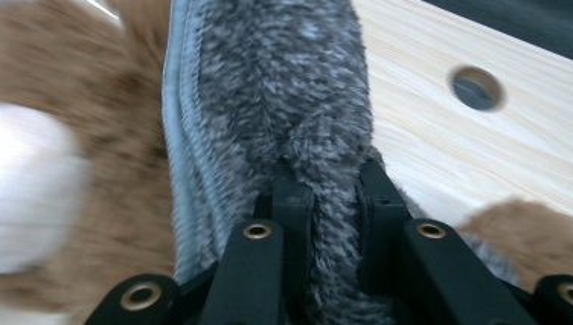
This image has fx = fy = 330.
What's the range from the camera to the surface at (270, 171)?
10.1 cm or so.

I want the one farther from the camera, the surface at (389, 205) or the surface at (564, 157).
The surface at (564, 157).

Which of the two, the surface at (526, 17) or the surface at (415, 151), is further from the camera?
My answer is the surface at (526, 17).

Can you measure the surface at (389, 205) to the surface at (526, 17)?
Somewhere around 159.7 cm.

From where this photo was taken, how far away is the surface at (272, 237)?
Estimated at 7.1 cm.

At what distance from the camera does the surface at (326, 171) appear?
Estimated at 8.6 cm.

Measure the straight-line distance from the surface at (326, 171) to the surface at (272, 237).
That's roughly 2.5 cm.

